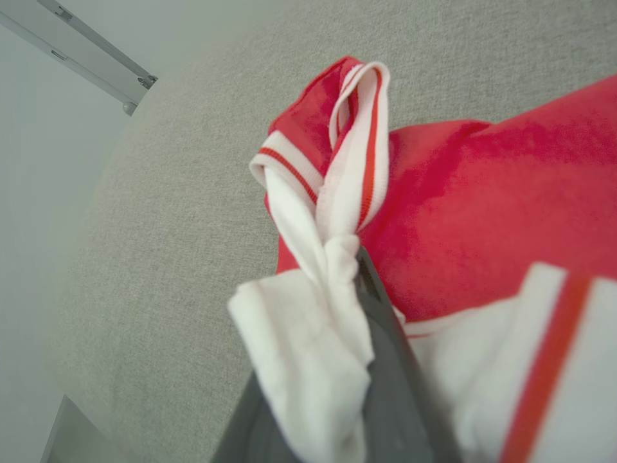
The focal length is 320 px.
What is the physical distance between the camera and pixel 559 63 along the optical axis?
13.3cm

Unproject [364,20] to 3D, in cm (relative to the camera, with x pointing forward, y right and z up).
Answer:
(23.0, 4.1, 15.6)

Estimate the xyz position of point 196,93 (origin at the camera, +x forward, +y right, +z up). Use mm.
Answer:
(362, -126, 156)

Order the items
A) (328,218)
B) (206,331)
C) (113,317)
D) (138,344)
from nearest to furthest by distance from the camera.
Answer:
1. (328,218)
2. (206,331)
3. (138,344)
4. (113,317)

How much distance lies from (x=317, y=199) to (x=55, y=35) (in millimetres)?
1210

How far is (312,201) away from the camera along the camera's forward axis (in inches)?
4.17

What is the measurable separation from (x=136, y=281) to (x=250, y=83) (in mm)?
204

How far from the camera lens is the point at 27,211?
87.5cm

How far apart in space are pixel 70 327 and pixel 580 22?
48.0 centimetres

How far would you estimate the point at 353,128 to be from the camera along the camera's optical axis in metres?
0.11

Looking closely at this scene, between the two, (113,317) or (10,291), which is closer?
(113,317)

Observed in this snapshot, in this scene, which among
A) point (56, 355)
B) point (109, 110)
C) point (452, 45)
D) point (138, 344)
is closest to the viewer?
point (452, 45)

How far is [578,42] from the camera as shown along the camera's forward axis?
132 mm

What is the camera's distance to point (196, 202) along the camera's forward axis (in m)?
0.27

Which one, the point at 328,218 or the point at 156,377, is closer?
the point at 328,218

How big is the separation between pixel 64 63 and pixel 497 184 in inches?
49.52

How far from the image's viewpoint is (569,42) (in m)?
0.13

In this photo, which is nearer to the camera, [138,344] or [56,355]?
[138,344]

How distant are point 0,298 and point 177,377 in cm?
92.3

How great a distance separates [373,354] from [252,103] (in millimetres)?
254

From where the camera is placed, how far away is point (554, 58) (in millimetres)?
136

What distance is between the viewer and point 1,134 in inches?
32.77

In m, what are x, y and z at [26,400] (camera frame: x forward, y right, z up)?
(0.812, -0.725, -0.435)
